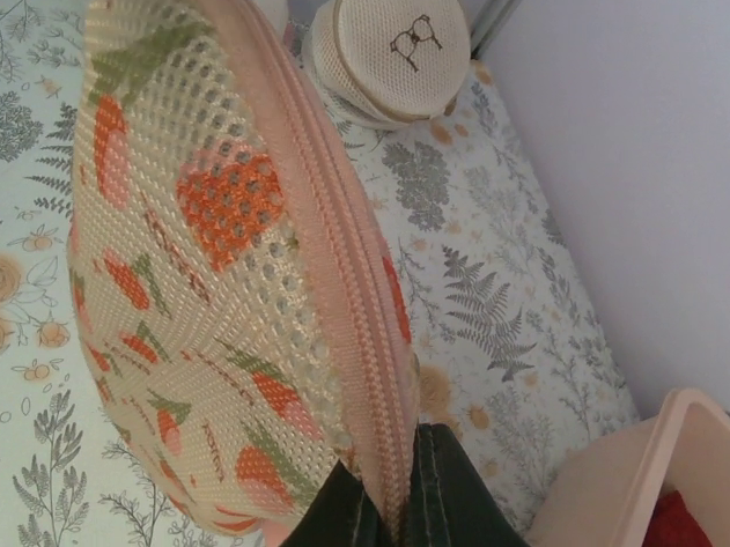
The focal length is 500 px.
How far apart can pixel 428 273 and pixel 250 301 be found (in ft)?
1.448

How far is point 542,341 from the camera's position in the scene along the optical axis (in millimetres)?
525

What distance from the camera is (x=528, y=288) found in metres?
0.555

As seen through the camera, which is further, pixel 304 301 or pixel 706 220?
pixel 706 220

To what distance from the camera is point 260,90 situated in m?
0.069

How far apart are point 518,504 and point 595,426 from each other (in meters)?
0.137

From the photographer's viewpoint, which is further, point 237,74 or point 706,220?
point 706,220

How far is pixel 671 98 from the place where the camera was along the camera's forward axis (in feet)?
1.602

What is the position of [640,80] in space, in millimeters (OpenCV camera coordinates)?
(299, -210, 520)

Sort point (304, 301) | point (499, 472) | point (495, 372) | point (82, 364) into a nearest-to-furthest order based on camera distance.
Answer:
point (304, 301) → point (82, 364) → point (499, 472) → point (495, 372)

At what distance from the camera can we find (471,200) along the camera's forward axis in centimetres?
58.5

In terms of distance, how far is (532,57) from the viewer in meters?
0.668

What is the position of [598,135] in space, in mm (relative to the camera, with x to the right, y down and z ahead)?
(278, -164, 574)

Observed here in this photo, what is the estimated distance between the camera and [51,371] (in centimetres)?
33.6

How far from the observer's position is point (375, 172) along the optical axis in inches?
21.38

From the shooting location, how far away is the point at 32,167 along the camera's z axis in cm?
39.7

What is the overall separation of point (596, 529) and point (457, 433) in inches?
5.51

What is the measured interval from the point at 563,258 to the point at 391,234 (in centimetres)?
24.1

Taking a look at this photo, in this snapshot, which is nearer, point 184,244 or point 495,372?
point 184,244

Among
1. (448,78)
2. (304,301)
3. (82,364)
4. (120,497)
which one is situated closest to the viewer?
(304,301)

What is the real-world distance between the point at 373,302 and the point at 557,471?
464 millimetres

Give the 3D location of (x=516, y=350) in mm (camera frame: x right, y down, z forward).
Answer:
(157, 80, 504)

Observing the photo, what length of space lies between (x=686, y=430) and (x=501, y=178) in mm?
363
